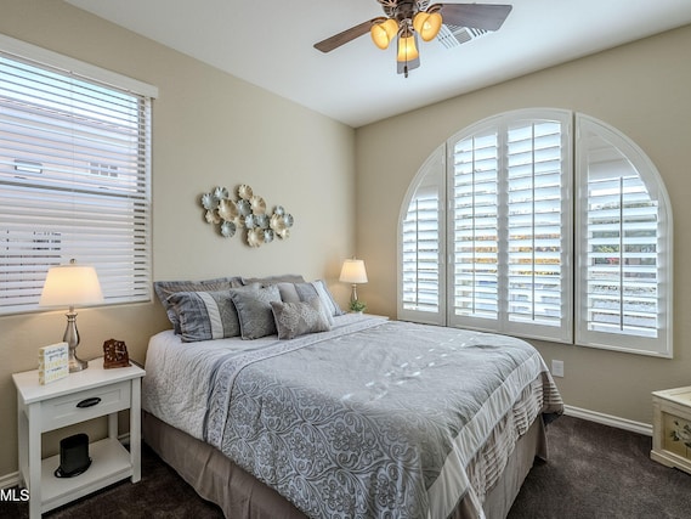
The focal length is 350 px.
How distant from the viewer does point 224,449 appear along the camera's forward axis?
167 centimetres

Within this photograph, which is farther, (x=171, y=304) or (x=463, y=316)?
(x=463, y=316)

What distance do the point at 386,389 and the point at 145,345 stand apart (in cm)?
189

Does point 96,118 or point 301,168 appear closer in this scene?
point 96,118

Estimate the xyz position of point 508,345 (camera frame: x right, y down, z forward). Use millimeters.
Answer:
(985, 524, 2197)

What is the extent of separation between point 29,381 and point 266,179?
2297mm

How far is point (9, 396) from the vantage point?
1938mm

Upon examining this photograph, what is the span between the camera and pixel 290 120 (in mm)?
3619

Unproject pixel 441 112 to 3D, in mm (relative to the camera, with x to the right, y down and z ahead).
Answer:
(973, -1501, 3658)

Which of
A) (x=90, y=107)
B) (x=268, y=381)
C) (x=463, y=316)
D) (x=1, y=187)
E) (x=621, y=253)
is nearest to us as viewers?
(x=268, y=381)

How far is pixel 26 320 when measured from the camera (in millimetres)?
1994

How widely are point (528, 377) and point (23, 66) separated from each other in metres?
3.45

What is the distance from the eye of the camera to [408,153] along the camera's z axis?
3.91 metres

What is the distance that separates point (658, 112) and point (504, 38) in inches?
48.2

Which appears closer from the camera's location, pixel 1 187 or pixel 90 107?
pixel 1 187

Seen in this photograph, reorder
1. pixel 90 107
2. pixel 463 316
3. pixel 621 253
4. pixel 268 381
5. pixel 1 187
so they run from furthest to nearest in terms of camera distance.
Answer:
pixel 463 316, pixel 621 253, pixel 90 107, pixel 1 187, pixel 268 381

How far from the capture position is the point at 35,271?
204 cm

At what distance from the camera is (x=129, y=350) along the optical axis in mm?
2408

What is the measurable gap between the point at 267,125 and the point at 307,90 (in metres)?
0.51

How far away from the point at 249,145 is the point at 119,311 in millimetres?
1779

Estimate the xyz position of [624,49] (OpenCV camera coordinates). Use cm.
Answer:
(210, -159, 277)

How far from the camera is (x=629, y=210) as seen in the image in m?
2.69

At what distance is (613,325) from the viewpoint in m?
2.77
